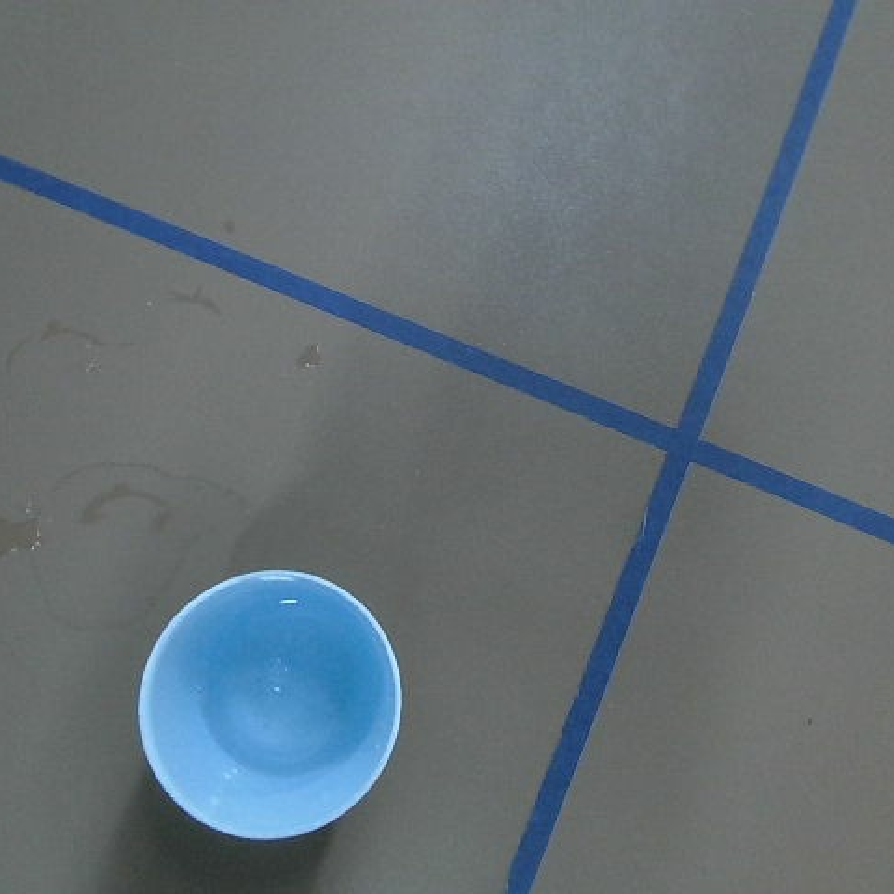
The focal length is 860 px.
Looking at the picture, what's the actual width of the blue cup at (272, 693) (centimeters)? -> I'd put it at 7.7 centimeters.
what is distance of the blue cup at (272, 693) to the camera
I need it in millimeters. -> The blue cup at (272, 693) sits about 323 millimeters away.
